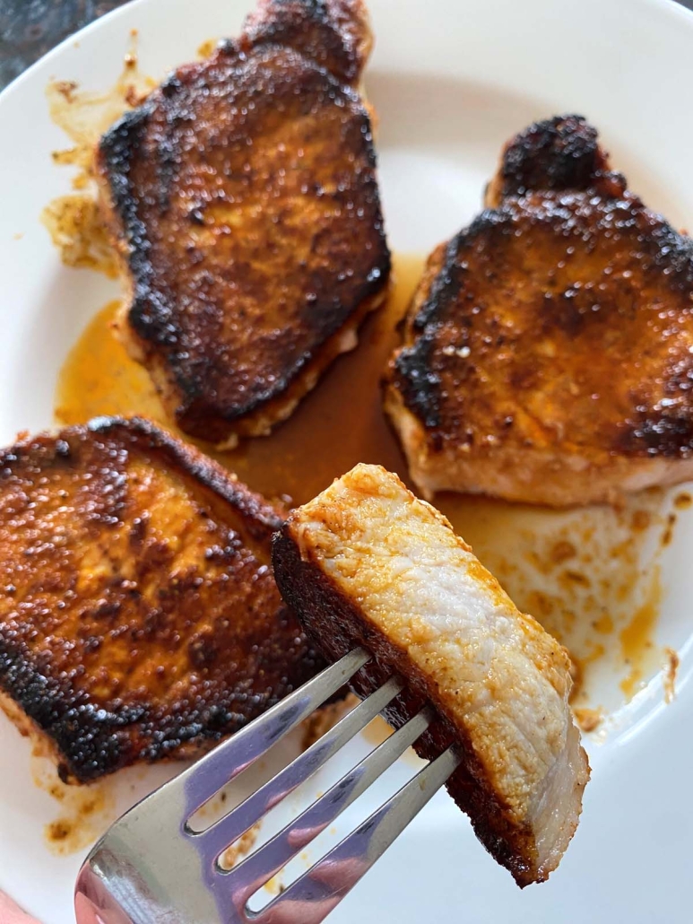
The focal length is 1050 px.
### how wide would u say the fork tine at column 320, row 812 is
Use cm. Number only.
0.3

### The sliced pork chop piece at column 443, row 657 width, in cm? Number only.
2.5

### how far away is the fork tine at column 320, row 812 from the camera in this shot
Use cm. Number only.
14.0

